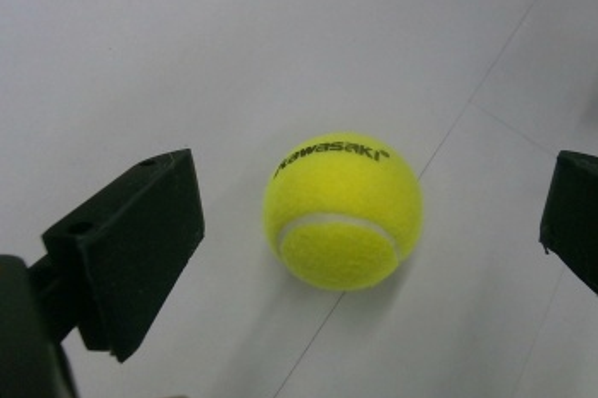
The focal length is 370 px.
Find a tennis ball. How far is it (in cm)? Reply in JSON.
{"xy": [344, 212], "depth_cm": 12.8}
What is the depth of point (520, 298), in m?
0.191
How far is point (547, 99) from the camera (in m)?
0.245
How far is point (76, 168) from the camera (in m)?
0.181
